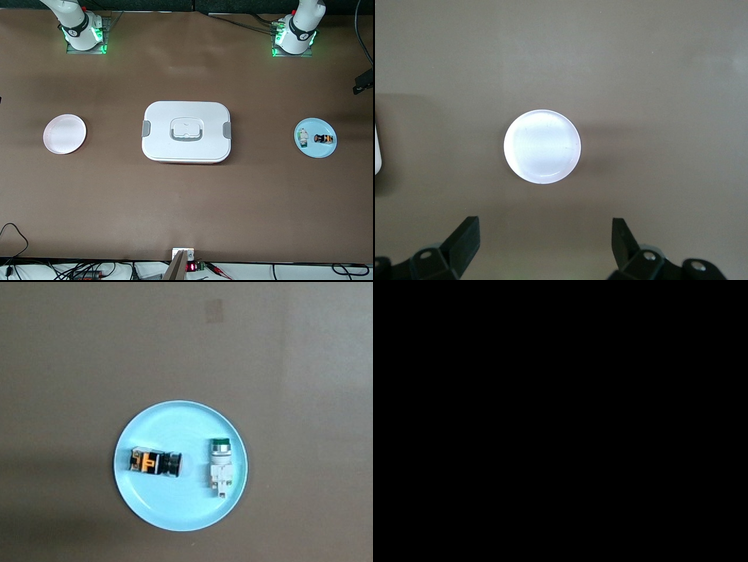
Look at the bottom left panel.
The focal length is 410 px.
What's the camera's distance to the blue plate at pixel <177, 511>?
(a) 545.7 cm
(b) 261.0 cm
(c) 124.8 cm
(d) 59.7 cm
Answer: (d)
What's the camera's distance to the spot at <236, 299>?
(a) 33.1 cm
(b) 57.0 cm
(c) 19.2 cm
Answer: (b)
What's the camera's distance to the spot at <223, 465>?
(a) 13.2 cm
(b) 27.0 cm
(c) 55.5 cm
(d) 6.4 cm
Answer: (c)
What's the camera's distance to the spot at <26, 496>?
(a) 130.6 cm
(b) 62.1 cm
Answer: (b)
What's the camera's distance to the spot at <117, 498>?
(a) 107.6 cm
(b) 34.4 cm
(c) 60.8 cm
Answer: (c)
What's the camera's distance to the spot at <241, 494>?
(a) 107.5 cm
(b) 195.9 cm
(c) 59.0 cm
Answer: (c)
